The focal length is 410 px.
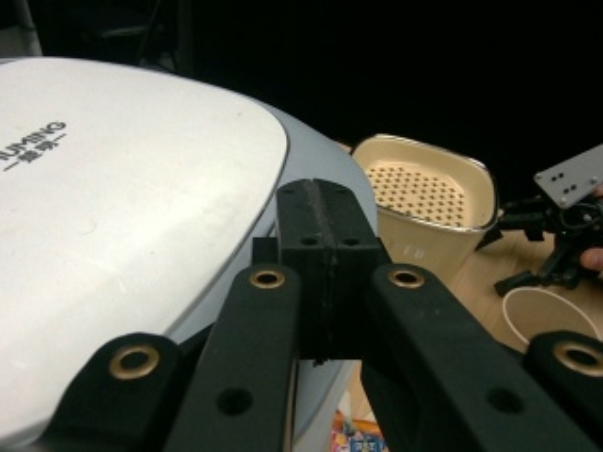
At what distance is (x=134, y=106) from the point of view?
0.16 metres

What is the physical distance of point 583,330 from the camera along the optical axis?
35.4 centimetres

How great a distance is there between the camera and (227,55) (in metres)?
1.52

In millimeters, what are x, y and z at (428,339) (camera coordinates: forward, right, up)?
(63, 19, -17)

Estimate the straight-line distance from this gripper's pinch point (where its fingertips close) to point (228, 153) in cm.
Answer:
5.0

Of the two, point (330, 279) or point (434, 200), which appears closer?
point (330, 279)

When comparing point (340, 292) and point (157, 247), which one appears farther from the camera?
point (157, 247)

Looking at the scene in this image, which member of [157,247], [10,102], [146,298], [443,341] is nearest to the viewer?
[443,341]

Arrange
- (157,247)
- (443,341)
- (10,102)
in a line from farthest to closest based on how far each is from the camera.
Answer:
(10,102), (157,247), (443,341)

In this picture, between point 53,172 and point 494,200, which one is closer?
point 53,172

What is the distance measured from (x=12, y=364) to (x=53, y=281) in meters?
0.02

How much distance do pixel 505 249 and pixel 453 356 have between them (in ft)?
1.76

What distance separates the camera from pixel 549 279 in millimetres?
440

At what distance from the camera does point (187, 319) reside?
0.276ft

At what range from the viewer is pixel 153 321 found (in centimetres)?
8.1

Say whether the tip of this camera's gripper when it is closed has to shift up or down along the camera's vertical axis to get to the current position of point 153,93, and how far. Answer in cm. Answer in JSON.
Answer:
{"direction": "up", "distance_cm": 5.3}

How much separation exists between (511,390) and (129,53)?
2.27m

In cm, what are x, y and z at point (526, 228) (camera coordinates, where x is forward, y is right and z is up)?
(49.1, 26.4, -0.3)

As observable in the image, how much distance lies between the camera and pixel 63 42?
1.96 metres

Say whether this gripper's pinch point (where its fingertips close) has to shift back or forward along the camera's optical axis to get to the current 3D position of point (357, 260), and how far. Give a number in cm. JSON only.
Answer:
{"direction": "back", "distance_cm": 2.2}

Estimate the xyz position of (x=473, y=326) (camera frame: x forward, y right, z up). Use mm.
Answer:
(66, 27, -16)

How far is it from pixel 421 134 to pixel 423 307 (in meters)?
1.12

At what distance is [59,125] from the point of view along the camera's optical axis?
0.479 feet

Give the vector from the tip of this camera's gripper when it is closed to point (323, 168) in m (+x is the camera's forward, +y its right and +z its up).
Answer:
(0.043, 0.008, 0.016)

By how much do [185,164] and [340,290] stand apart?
7.8 cm

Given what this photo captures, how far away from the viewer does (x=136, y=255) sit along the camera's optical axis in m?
0.11

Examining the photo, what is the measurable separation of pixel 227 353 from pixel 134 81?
161 mm
